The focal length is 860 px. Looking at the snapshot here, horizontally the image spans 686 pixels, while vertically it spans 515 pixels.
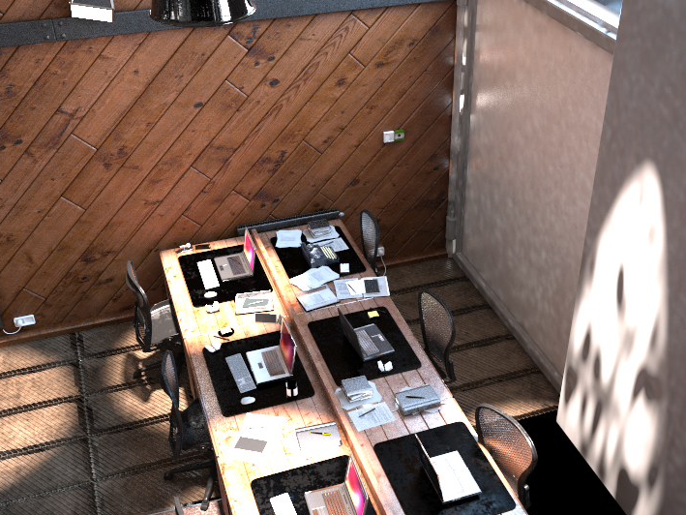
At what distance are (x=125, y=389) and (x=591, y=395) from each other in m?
3.95

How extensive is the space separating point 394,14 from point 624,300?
349cm

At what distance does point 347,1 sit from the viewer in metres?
7.40

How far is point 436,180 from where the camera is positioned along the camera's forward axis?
8686mm

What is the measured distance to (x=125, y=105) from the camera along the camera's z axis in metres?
7.34

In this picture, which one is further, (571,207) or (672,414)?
(571,207)

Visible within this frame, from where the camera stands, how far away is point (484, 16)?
24.7 ft

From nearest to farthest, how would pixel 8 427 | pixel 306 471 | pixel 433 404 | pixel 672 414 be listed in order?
1. pixel 672 414
2. pixel 306 471
3. pixel 433 404
4. pixel 8 427

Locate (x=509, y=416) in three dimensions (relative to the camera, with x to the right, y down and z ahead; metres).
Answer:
(1.09, 1.05, 5.55)

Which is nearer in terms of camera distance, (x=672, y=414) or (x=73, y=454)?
(x=672, y=414)

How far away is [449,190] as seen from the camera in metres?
8.74

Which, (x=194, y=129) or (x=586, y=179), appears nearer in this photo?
(x=586, y=179)

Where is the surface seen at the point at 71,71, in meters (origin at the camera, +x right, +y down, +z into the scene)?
(-2.16, -1.48, 7.07)

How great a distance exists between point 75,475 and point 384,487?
8.58 ft

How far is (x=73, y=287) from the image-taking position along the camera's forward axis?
26.5 feet

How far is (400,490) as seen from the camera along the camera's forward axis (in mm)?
5480

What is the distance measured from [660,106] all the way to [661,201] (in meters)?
0.55

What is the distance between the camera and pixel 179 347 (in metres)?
7.43

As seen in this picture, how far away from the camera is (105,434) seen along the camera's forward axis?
279 inches

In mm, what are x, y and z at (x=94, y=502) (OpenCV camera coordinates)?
(-1853, 1833, 6468)

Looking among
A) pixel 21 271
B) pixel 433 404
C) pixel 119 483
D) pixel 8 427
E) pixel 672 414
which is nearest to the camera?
pixel 672 414

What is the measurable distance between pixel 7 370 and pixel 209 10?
17.2 ft

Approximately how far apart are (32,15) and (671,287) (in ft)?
16.7
